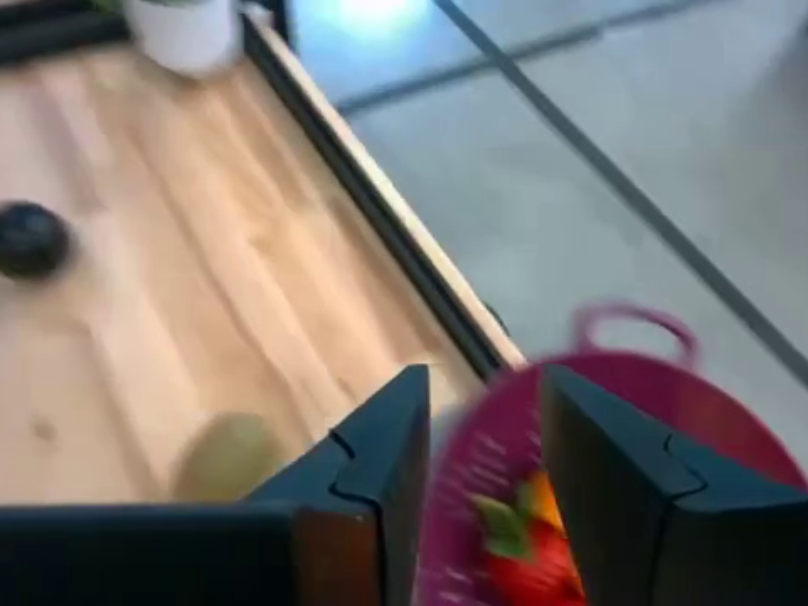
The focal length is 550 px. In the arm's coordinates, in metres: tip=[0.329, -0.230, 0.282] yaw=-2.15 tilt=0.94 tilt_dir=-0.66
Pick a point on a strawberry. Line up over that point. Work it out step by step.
Strawberry: pixel (509, 526)
Spot straight below the gripper: (442, 506)
Gap right in the picture: about 0.026 m
Gap up in the picture: about -0.003 m
Picture right, in the arm's axes = (cos(yaw), sin(yaw)) = (cos(-2.15), sin(-2.15)) = (-0.547, -0.837)
Picture up, in the arm's axes = (-sin(yaw), cos(yaw)) = (0.837, -0.547)
Move = gap right * picture right + gap up * picture up = 0.026 * (-0.547, -0.837) + (-0.003) * (0.837, -0.547) = (-0.017, -0.020) m
Goal = tip + move = (0.329, -0.230) + (-0.017, -0.020) = (0.312, -0.250) m
Distance to move = sqrt((-0.017)^2 + (-0.020)^2) = 0.026 m
Lined up before the move (within 0.02 m)? 0.026 >= 0.02, so no
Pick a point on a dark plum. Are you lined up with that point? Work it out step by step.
Dark plum: pixel (24, 239)
Spot straight below the gripper: (442, 506)
Gap right in the picture: about -0.284 m
Gap up in the picture: about 0.200 m
Picture right, in the arm's axes = (cos(yaw), sin(yaw)) = (cos(-2.15), sin(-2.15)) = (-0.547, -0.837)
Picture up, in the arm's axes = (-sin(yaw), cos(yaw)) = (0.837, -0.547)
Move = gap right * picture right + gap up * picture up = -0.284 * (-0.547, -0.837) + 0.200 * (0.837, -0.547) = (0.323, 0.128) m
Goal = tip + move = (0.329, -0.230) + (0.323, 0.128) = (0.652, -0.102) m
Distance to move = sqrt(0.323^2 + 0.128^2) = 0.347 m
Lined up (within 0.02 m)? 0.347 >= 0.02, so no
